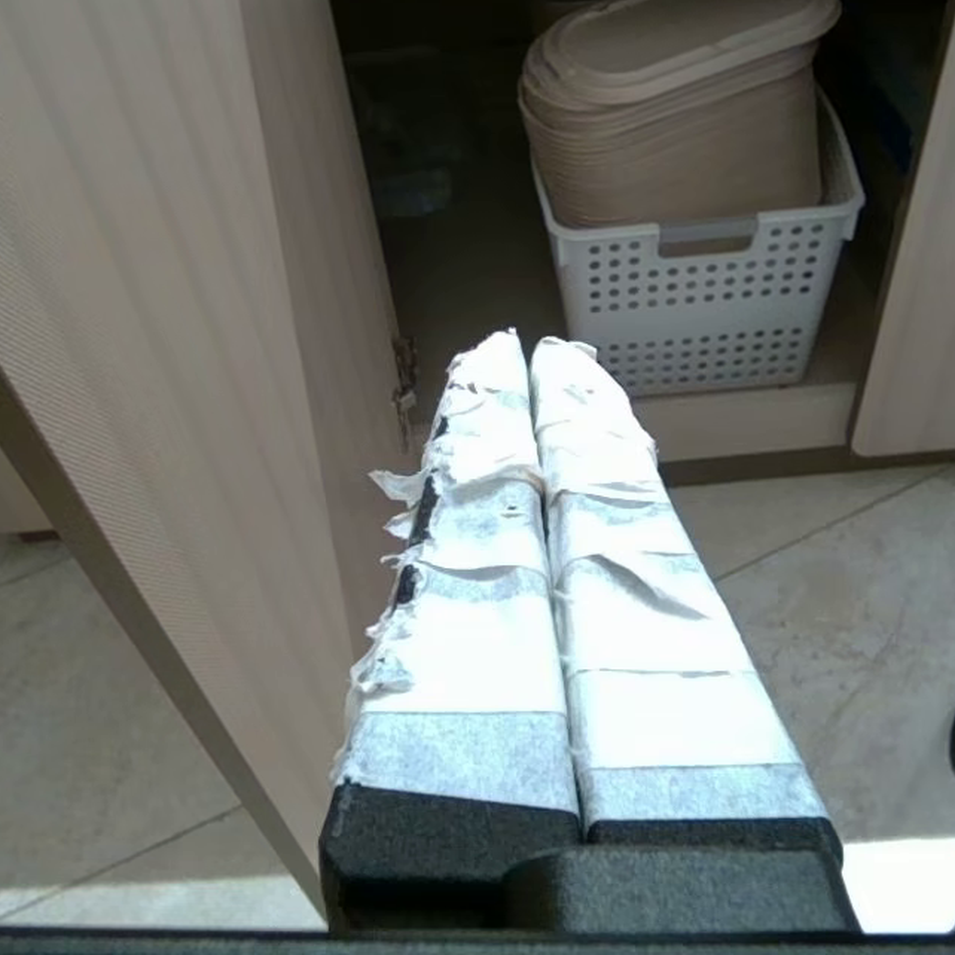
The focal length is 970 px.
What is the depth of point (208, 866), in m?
0.739
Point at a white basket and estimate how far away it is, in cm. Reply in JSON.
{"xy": [692, 295], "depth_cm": 83.0}
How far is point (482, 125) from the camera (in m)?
1.209
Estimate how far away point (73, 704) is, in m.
0.846
